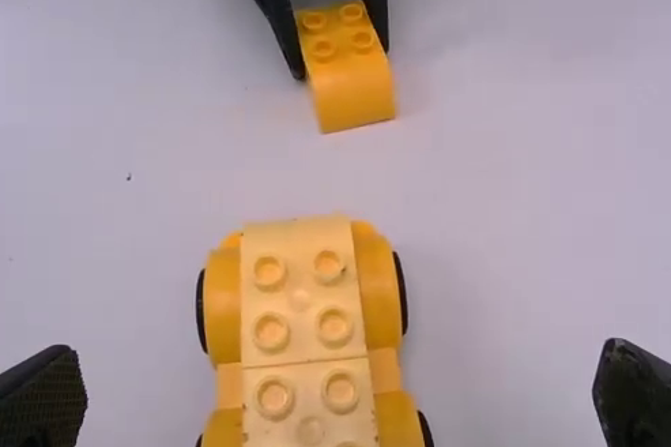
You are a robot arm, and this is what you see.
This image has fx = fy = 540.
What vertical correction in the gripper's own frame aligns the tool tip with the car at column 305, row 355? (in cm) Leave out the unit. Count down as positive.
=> 2.5
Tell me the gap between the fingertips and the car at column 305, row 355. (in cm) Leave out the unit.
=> 4.0
